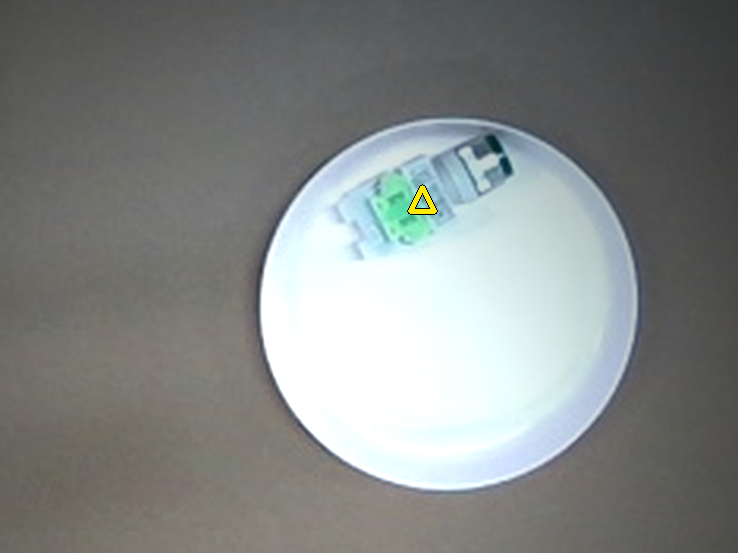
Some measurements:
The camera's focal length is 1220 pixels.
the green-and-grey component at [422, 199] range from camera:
0.578 m
